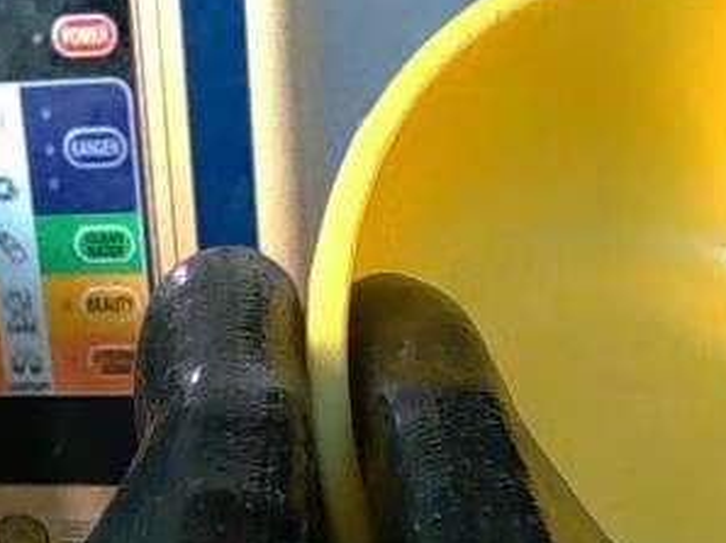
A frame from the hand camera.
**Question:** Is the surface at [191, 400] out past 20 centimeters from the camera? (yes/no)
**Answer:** no

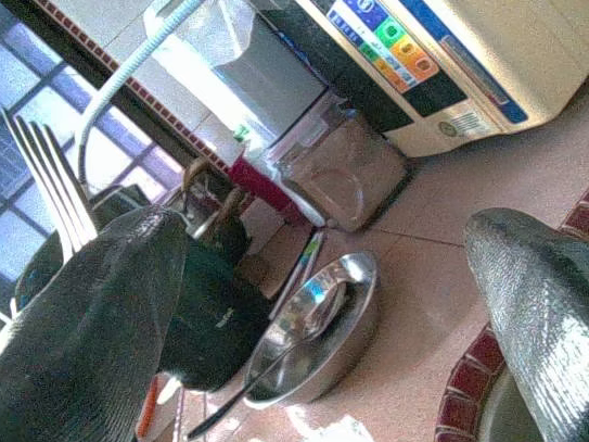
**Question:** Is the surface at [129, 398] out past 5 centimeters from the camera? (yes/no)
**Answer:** yes

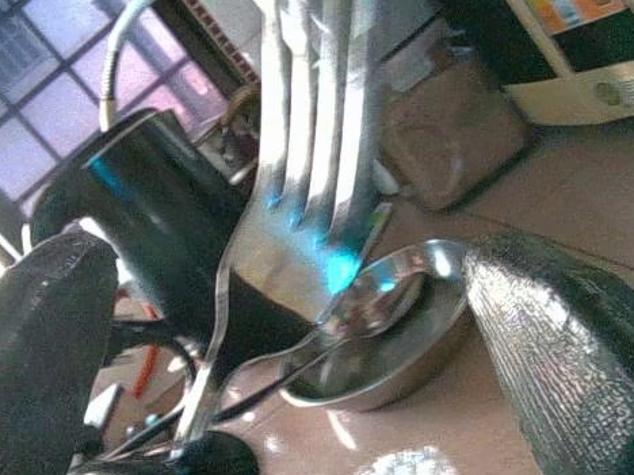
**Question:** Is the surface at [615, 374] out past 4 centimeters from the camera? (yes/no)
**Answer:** yes

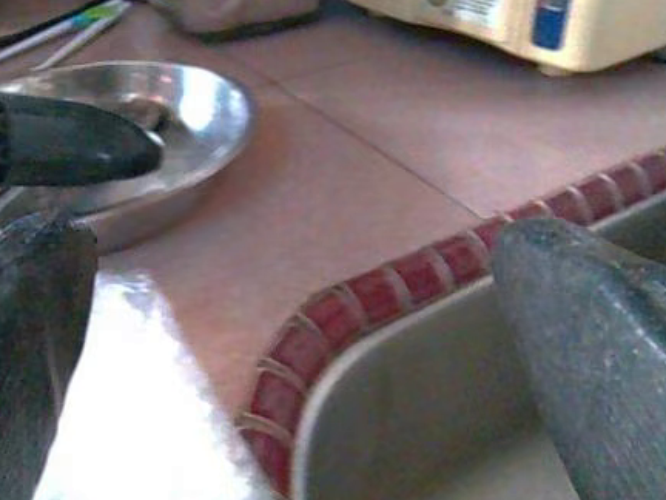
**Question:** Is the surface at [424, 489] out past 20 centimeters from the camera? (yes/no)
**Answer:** yes

